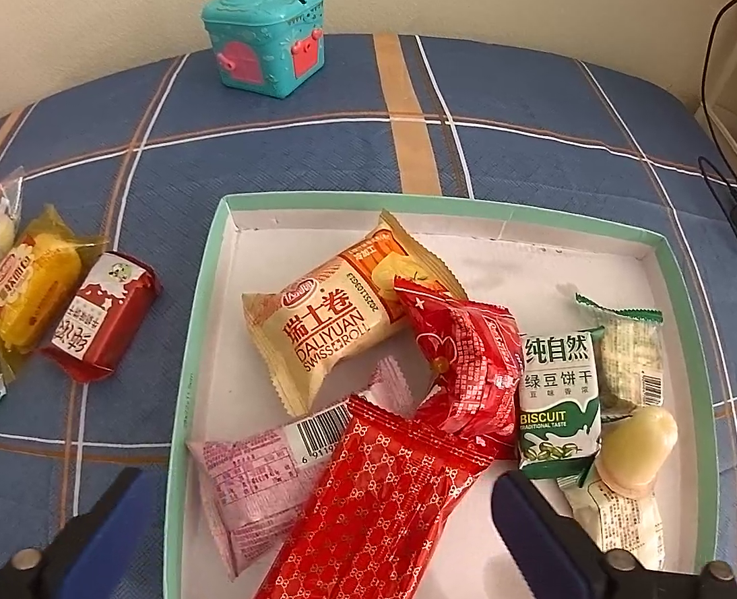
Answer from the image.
Judging by eye, pixel 164,69 is 13.0 inches from the camera.
Along the camera's viewing axis, the long red patterned packet at 366,539 is 5.2 inches out.
The distance of the long red patterned packet at 366,539 from pixel 73,130 is about 15.8 inches.
